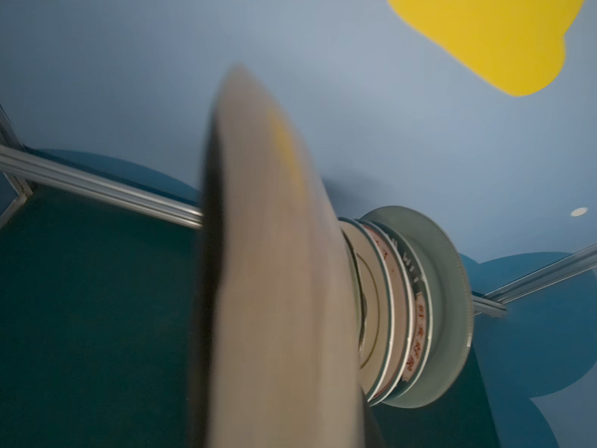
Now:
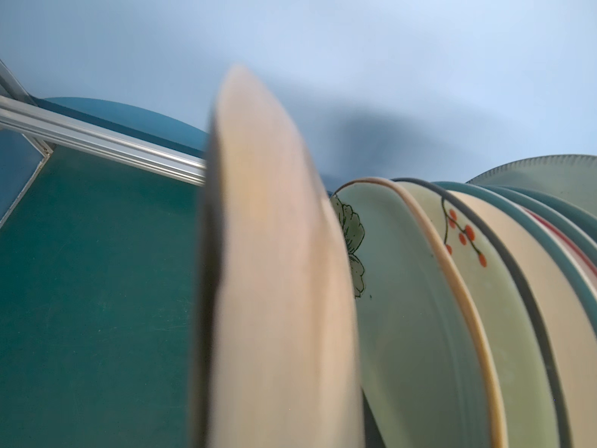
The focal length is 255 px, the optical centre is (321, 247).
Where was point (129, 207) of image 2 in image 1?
[105, 239]
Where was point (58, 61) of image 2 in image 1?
[69, 126]
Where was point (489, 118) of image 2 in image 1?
[381, 180]
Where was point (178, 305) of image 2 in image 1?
[150, 322]
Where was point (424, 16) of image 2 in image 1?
[334, 126]
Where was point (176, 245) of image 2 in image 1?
[149, 271]
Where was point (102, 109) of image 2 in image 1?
[95, 160]
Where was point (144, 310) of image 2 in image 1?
[118, 327]
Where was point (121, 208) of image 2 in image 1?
[98, 240]
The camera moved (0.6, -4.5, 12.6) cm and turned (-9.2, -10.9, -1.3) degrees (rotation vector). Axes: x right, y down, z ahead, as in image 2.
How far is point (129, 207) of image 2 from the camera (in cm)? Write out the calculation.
In image 1: (105, 239)
Lens distortion: small
Corrected for the turn = (105, 239) rotated by (9.2, 10.9, 1.3) degrees = (175, 197)
Parallax in x = 175 - 129 = 46 px
Pixels from centre = 175 - 321 = -146 px
Depth = (focal length * move right - pixels from centre * move ahead) / parallax = (255 * 0.6 - (-146) * 12.6) / 46 = (153 - (-1839.6)) / 46 = 1992.6 / 46 = 43.3 cm
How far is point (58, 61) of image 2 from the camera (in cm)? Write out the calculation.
In image 1: (69, 126)
Lens distortion: small, but non-square pixels can throw off triangulation
Estimated depth ≈ 31.5 cm
